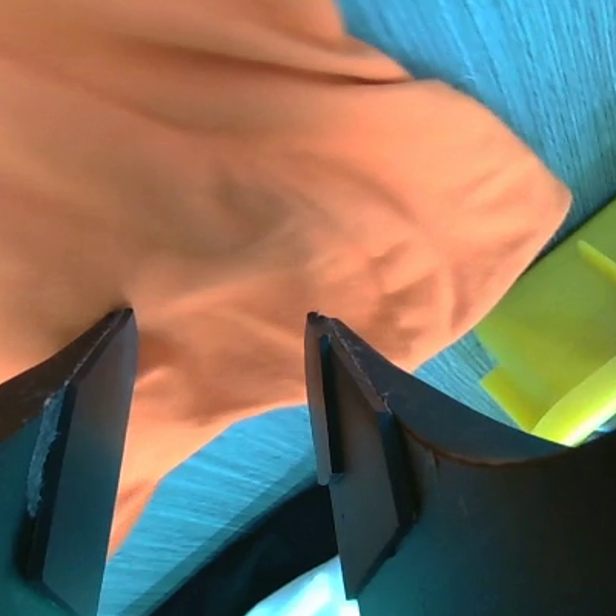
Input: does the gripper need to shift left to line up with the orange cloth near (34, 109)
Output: yes
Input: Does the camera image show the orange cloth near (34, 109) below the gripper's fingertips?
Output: No.
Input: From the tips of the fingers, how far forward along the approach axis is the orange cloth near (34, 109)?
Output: Approximately 8 millimetres.
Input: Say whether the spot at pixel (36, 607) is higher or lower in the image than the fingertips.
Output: Lower.
